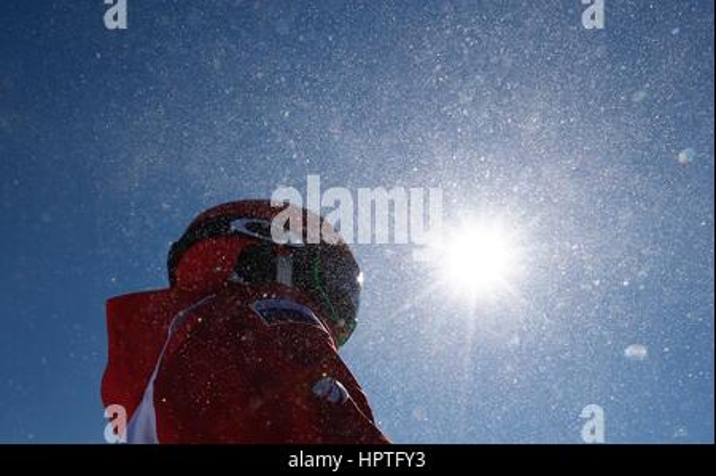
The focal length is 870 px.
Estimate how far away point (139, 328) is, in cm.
130.8
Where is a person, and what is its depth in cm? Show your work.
Location: (242, 338)
Endpoints: (102, 386), (357, 296)
Size in the image = √((357 − 102)² + (386 − 296)²) = 270 px
Actual size ≈ 35.2 cm
Depth = focal length × actual size ÷ size in the image = 870 × 35.2 ÷ 270 = 113.4 cm
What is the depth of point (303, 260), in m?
1.36
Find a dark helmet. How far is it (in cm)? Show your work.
Location: (271, 257)
Endpoints: (185, 233), (360, 282)
Size in the image = √((360 − 185)² + (282 − 233)²) = 182 px
Actual size ≈ 28.8 cm
Depth = focal length × actual size ÷ size in the image = 870 × 28.8 ÷ 182 = 137.7 cm
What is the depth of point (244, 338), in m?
1.09
